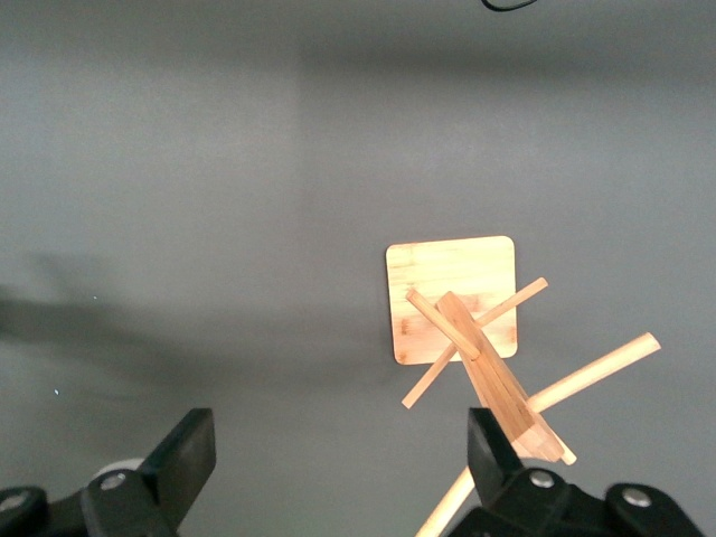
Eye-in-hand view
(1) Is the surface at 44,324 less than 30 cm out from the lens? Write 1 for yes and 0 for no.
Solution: 0
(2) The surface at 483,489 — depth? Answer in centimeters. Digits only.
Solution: 13.0
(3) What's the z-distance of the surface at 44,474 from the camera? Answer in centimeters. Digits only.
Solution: 64.4
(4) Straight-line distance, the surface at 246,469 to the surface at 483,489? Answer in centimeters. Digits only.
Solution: 58.3
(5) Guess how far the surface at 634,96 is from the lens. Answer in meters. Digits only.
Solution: 0.522
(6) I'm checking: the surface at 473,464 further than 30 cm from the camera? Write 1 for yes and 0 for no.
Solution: 0
